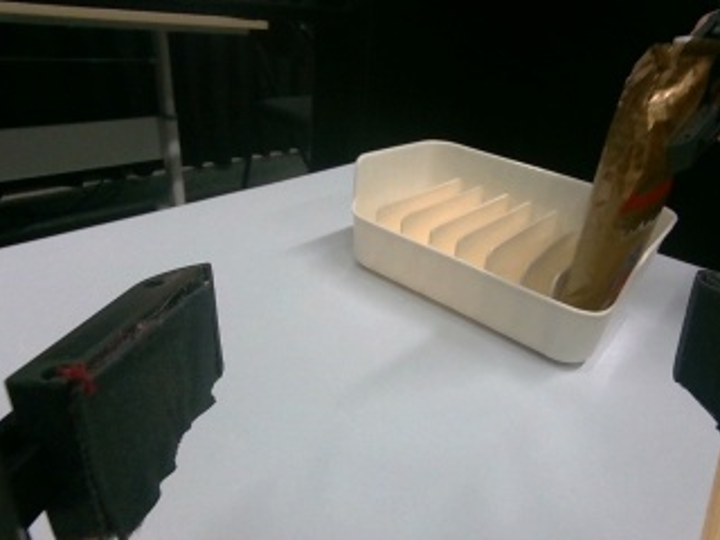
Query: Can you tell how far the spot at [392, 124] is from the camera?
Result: The spot at [392, 124] sits about 136.8 centimetres away.
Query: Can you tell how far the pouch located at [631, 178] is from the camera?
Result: The pouch located at [631, 178] sits about 28.1 centimetres away.
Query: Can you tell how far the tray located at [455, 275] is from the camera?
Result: The tray located at [455, 275] sits about 35.3 centimetres away.
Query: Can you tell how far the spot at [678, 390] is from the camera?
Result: The spot at [678, 390] sits about 31.4 centimetres away.
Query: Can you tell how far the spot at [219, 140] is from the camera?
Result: The spot at [219, 140] sits about 258.2 centimetres away.
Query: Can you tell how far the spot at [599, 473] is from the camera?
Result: The spot at [599, 473] sits about 25.1 centimetres away.
